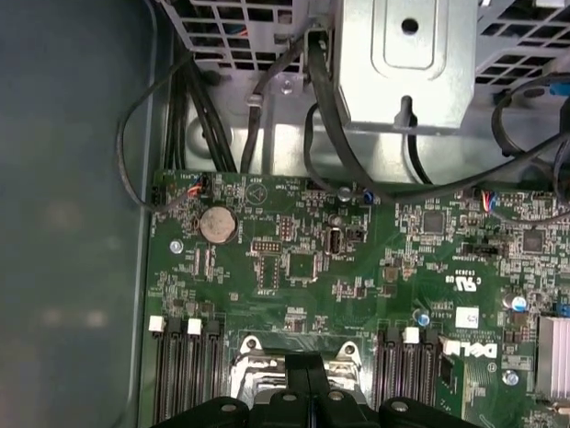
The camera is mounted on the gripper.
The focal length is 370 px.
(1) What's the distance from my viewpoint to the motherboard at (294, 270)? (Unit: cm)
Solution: Around 20.8 centimeters.
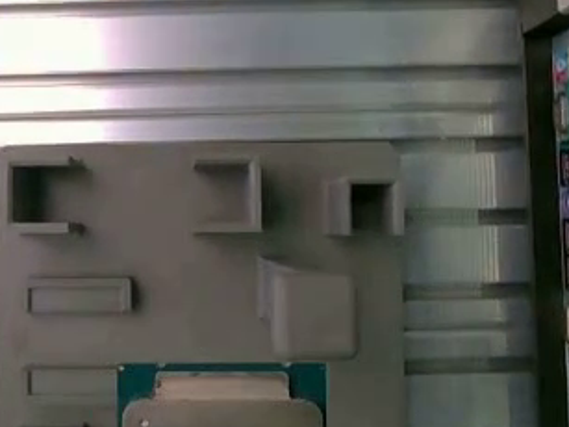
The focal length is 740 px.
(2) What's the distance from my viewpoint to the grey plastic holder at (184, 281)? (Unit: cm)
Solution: Around 39.1 centimeters.
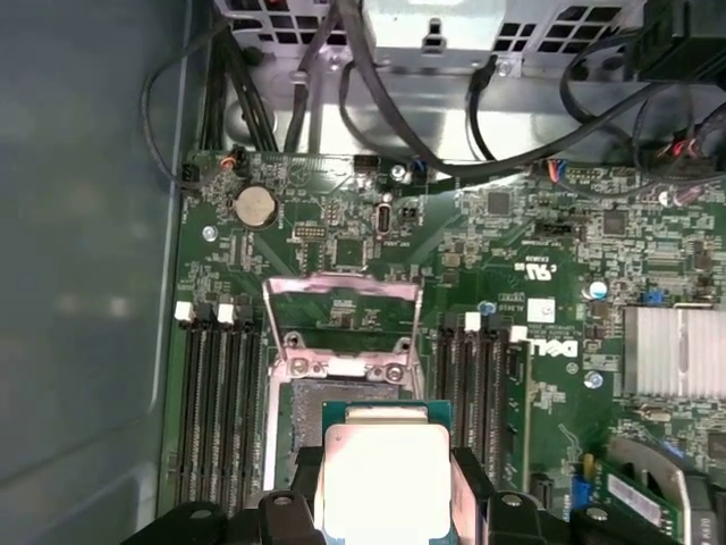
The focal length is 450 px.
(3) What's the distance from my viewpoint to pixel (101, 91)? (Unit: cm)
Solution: Around 16.8 centimeters.
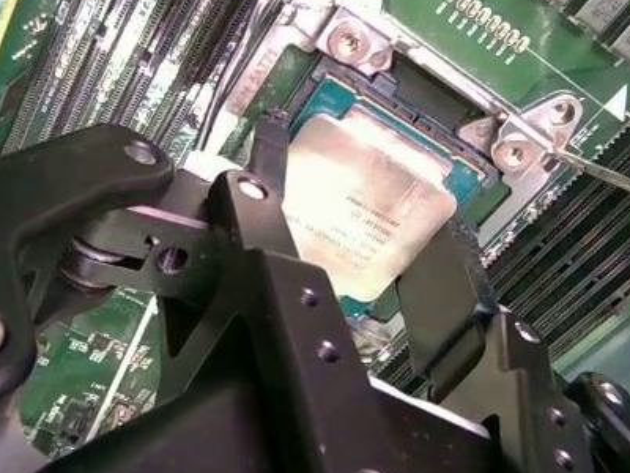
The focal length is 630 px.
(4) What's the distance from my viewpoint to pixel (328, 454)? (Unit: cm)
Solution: Around 6.4 centimeters.
